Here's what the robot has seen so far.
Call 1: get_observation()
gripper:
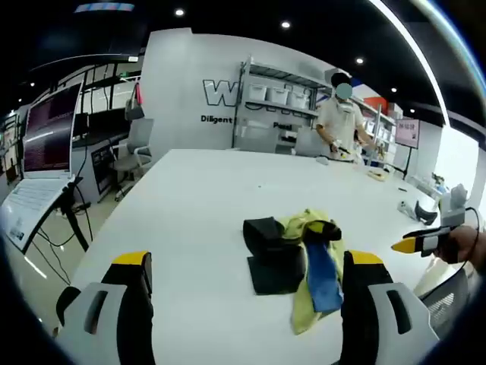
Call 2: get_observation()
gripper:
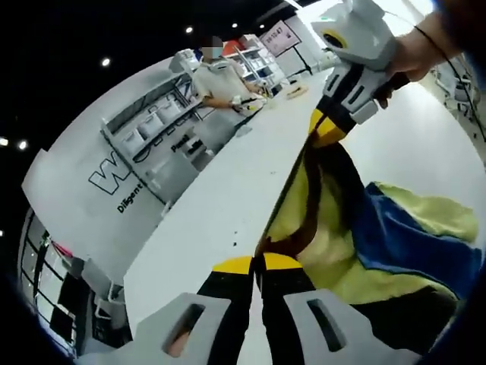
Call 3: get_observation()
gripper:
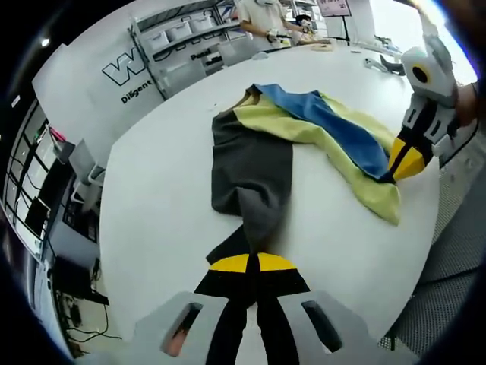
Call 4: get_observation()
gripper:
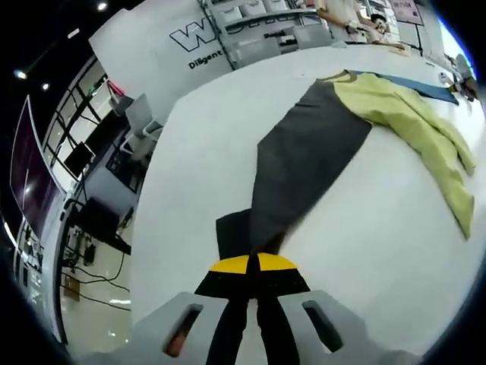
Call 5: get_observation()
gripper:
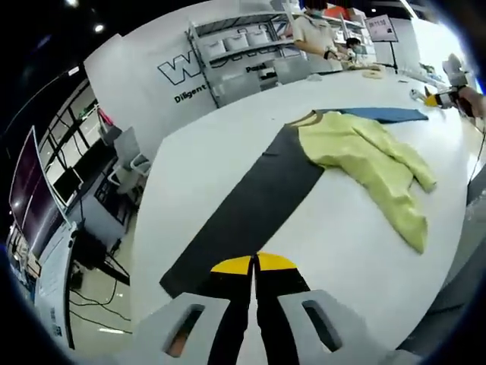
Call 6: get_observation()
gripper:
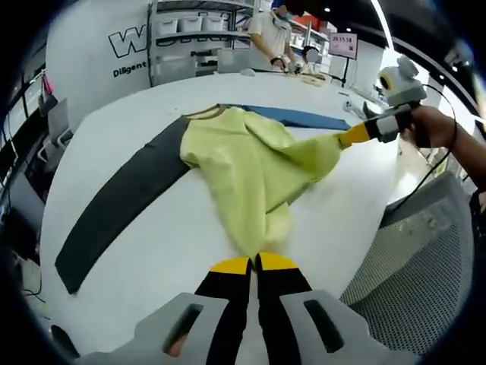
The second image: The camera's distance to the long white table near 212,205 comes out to 0.53 metres.
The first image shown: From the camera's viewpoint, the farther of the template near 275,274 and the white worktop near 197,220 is the white worktop.
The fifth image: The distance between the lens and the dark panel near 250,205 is 0.26 metres.
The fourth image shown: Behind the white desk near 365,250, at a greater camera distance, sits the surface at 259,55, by 1.33 metres.
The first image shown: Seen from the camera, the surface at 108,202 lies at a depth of 1.45 metres.
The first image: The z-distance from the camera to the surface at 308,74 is 2.53 metres.
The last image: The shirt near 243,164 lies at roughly 0.25 metres from the camera.
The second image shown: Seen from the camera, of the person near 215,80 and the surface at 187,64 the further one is the surface at 187,64.
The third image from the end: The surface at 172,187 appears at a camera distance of 0.25 metres.
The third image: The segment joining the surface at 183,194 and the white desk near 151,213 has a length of 0.07 metres.
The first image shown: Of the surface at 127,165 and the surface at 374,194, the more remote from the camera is the surface at 127,165.
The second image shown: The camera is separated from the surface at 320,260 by 0.16 metres.
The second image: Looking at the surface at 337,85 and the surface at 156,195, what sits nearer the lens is the surface at 337,85.
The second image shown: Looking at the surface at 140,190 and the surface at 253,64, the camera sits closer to the surface at 140,190.
